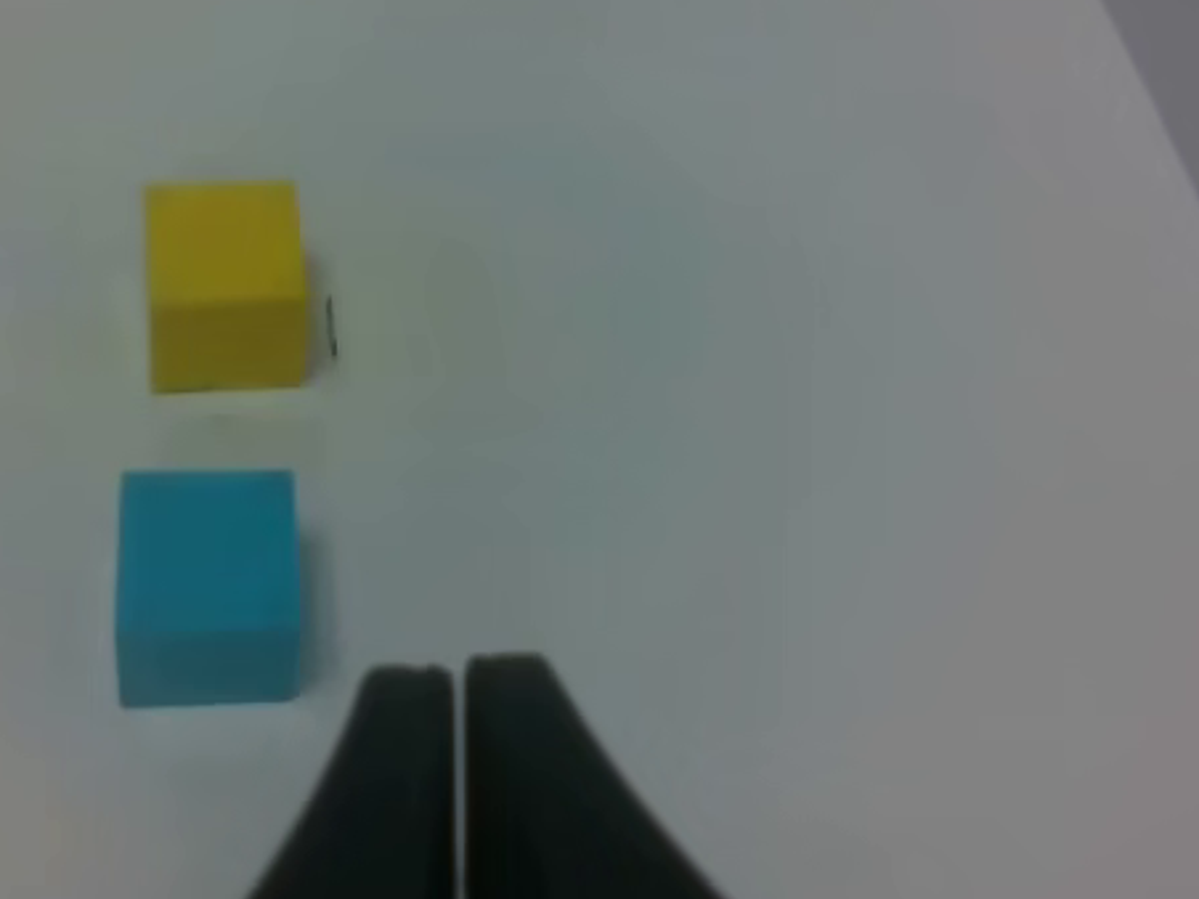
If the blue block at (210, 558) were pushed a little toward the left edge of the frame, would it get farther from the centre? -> Yes.
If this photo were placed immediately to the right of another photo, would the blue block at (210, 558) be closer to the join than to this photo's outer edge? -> Yes.
